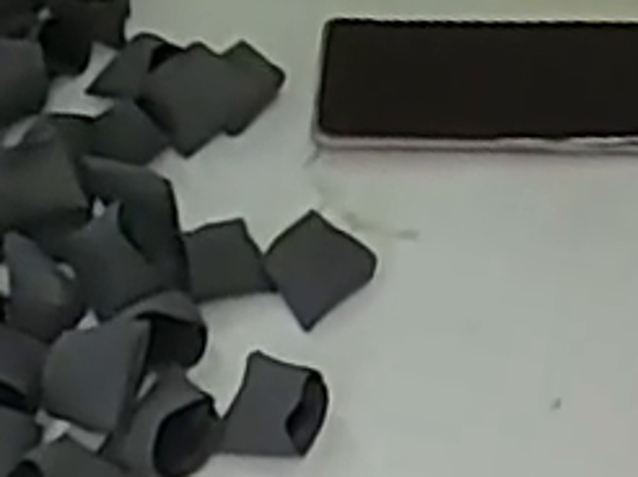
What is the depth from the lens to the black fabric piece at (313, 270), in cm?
58.8
